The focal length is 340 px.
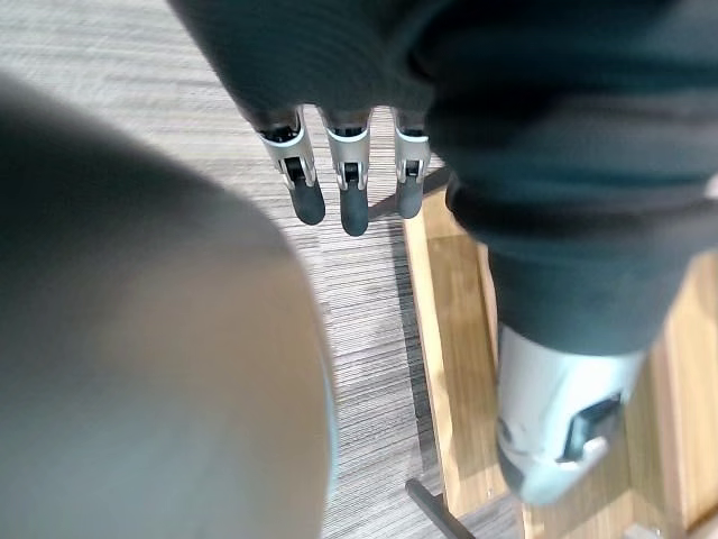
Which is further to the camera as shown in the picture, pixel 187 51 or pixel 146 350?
pixel 187 51

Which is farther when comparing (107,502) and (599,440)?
(107,502)

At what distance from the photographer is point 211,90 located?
50.7 cm

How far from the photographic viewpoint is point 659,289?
4.9cm

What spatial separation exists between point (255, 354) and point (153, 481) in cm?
4.5

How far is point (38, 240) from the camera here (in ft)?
0.343

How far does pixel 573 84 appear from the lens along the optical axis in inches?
1.61

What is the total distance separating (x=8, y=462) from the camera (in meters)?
0.085

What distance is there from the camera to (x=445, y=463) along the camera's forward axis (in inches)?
22.21

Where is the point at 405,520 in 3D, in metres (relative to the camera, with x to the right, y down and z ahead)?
(0.071, 0.456, 0.636)

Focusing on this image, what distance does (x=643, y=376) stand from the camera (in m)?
0.291

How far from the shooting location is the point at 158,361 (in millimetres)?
102

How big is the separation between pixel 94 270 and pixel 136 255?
1.3cm

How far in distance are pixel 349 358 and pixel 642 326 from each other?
0.561 m

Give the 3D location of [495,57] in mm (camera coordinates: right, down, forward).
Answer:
(16, -27, 42)

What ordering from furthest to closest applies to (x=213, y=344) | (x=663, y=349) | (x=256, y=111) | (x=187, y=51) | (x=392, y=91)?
(x=187, y=51)
(x=663, y=349)
(x=213, y=344)
(x=256, y=111)
(x=392, y=91)

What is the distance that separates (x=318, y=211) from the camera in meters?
0.154

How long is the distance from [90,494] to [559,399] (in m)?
0.118

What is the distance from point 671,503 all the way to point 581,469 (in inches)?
12.45

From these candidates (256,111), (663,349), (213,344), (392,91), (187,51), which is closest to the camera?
(392,91)

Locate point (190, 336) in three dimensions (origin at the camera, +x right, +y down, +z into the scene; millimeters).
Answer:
(-58, 19, 110)

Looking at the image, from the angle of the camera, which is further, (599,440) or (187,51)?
(187,51)

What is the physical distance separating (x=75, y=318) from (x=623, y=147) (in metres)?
0.132
